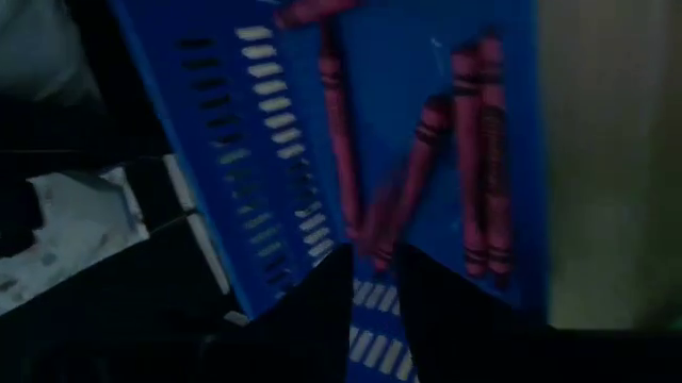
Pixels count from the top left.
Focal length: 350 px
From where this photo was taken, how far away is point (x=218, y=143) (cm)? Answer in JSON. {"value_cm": 12.6}
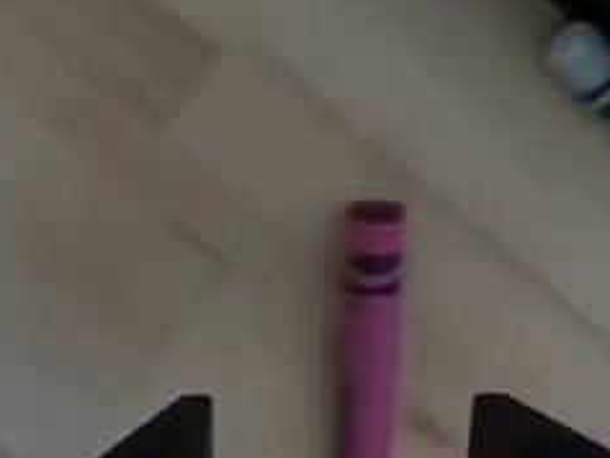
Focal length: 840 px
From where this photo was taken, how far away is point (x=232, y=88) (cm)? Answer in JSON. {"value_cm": 12.9}
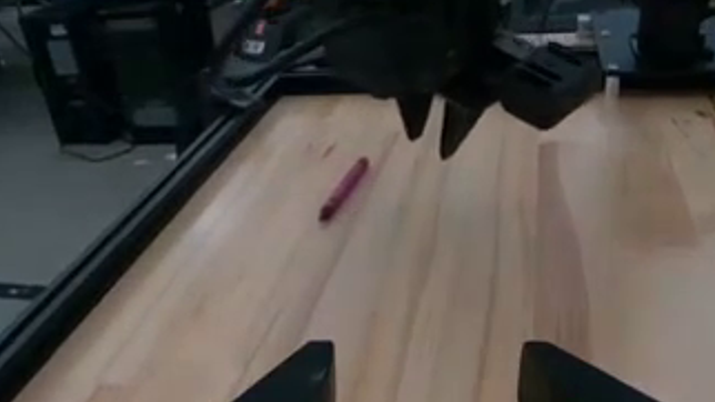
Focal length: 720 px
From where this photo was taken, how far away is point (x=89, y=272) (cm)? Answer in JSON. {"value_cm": 42.2}
